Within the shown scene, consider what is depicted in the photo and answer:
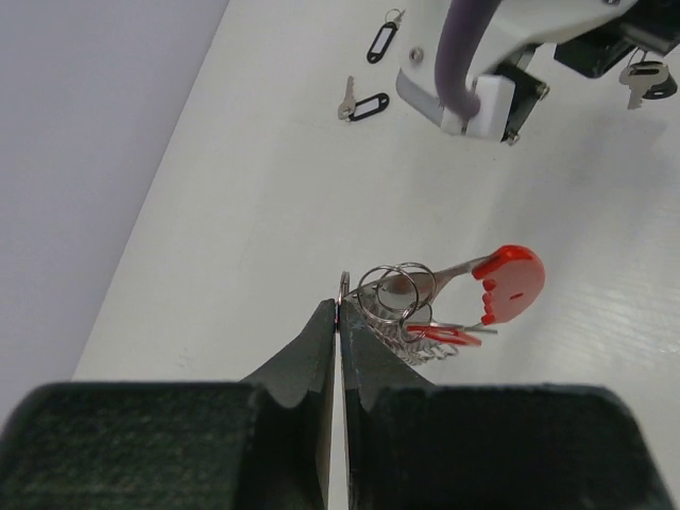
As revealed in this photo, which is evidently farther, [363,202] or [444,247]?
[363,202]

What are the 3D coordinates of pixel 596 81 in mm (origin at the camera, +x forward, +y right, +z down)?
(320, 198, -140)

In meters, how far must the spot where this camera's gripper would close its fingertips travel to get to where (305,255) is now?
0.29

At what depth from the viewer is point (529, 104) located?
0.15 meters

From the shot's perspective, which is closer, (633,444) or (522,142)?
(633,444)

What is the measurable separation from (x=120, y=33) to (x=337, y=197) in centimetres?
39.6

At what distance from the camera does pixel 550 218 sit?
1.033 ft

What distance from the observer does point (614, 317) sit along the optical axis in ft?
0.91

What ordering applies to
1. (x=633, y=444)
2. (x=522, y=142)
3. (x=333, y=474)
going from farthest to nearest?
(x=522, y=142) > (x=333, y=474) > (x=633, y=444)

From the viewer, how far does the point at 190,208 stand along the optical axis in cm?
56.7

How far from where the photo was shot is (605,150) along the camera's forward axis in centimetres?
30.6

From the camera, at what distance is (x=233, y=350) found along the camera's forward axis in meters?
0.46

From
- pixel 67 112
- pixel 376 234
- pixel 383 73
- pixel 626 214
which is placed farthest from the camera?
pixel 67 112

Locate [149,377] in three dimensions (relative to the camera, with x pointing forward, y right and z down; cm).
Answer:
(53.0, -24.7, 14.9)

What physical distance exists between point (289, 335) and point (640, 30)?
1.168ft

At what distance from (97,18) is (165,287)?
0.35 m

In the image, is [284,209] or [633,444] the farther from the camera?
[284,209]

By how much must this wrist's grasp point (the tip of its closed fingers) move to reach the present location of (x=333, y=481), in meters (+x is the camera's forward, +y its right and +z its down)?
(-0.054, 0.000, 0.034)

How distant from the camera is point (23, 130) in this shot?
19.84 inches

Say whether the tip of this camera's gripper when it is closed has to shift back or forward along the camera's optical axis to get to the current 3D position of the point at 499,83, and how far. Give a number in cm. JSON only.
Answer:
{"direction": "back", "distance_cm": 2.1}

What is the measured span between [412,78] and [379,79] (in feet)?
0.99

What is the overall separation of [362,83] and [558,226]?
260 mm

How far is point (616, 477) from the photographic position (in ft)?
0.10

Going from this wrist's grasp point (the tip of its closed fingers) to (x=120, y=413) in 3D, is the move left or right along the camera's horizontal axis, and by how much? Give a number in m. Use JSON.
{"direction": "left", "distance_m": 0.016}

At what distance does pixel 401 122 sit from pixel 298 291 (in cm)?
19.9

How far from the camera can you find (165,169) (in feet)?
2.06

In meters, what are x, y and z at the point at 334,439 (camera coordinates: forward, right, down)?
(0.091, -0.002, 0.039)
